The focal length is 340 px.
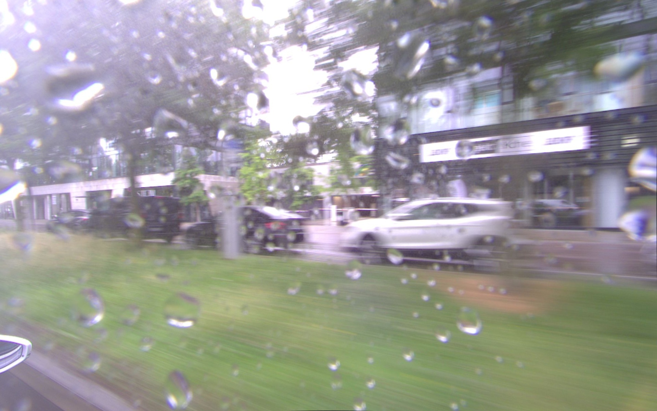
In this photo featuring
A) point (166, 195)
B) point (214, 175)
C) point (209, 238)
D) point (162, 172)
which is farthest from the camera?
point (214, 175)

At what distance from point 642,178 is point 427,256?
638 inches

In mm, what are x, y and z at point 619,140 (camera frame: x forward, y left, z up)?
(14087, -12184, 2880)

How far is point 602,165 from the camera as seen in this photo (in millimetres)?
14423

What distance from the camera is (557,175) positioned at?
1795cm

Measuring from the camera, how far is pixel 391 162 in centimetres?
1982

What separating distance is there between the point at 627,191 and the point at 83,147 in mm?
21328

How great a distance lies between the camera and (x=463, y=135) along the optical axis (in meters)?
17.7

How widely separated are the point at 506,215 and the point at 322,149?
10.3 feet

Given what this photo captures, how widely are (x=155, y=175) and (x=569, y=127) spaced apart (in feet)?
107

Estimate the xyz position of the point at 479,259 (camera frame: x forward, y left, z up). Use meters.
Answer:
(7.12, -3.19, -0.97)

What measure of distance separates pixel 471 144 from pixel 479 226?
35.8 feet

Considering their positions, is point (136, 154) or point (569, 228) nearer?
point (136, 154)

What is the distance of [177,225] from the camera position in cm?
1430

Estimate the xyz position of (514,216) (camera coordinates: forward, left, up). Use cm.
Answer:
(475, -263, -7)

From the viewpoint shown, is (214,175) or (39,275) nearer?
(39,275)

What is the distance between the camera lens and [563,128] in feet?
49.5

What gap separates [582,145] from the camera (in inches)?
566

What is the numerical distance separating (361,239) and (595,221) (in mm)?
12737

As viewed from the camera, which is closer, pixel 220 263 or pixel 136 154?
pixel 220 263

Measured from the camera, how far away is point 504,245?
4851 mm

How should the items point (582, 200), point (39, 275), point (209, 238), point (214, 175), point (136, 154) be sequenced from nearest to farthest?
1. point (39, 275)
2. point (209, 238)
3. point (136, 154)
4. point (582, 200)
5. point (214, 175)

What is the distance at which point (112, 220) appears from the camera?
14426mm
